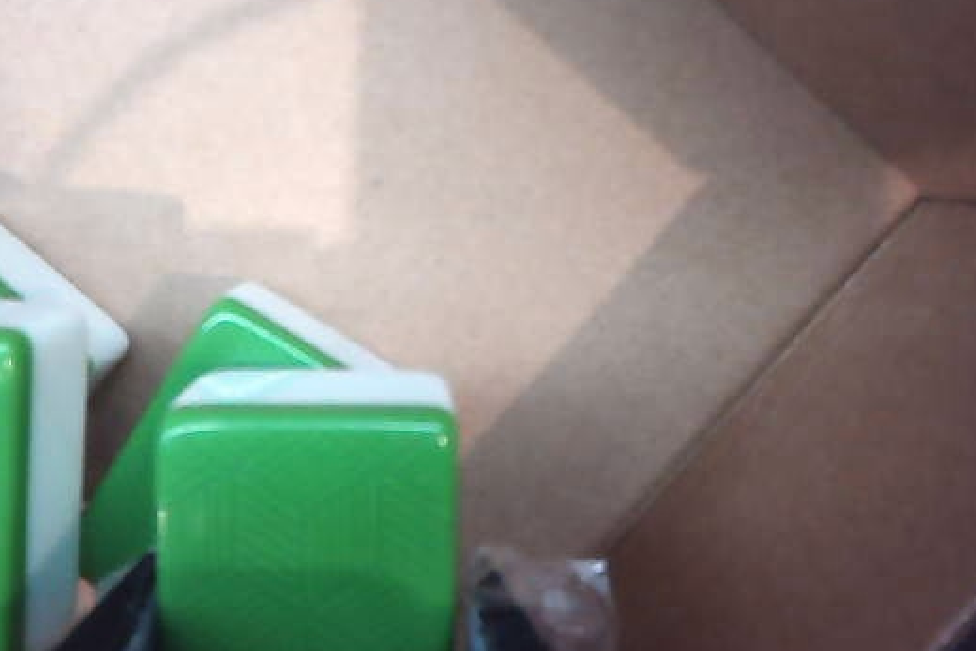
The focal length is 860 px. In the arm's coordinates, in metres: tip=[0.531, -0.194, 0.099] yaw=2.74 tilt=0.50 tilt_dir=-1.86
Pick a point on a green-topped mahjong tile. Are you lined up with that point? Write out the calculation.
Green-topped mahjong tile: at (311, 530)
Where the gripper would land: (316, 590)
Offset right in the picture ≈ 0.001 m
Offset up in the picture ≈ 0.009 m
Picture right, in the arm's axes = (cos(yaw), sin(yaw)) = (cos(2.74), sin(2.74)) = (-0.920, 0.391)
Picture up, in the arm's axes = (-sin(yaw), cos(yaw)) = (-0.391, -0.920)
Move = offset right · picture right + offset up · picture up = 0.001 · (-0.920, 0.391) + 0.009 · (-0.391, -0.920) = (-0.004, -0.008) m
Target = tip + move = (0.531, -0.194) + (-0.004, -0.008) = (0.527, -0.202) m
Distance to move = √((-0.004)² + (-0.008)²) = 0.009 m
Lined up (within 0.02 m)? 0.009 < 0.02, so yes
